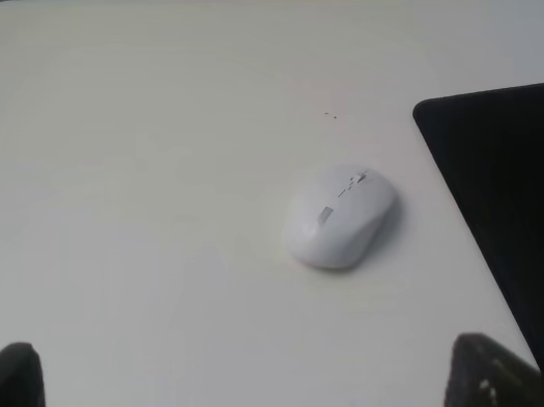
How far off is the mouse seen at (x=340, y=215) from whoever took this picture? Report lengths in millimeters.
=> roughly 460 mm
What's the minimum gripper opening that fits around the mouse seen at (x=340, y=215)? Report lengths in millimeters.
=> roughly 63 mm
